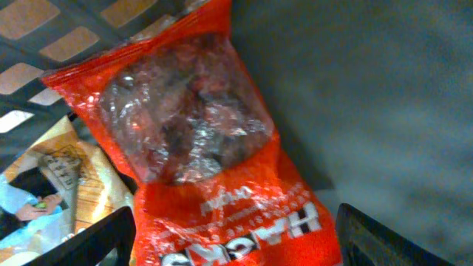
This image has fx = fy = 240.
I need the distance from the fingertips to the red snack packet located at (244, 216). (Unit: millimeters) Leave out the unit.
27

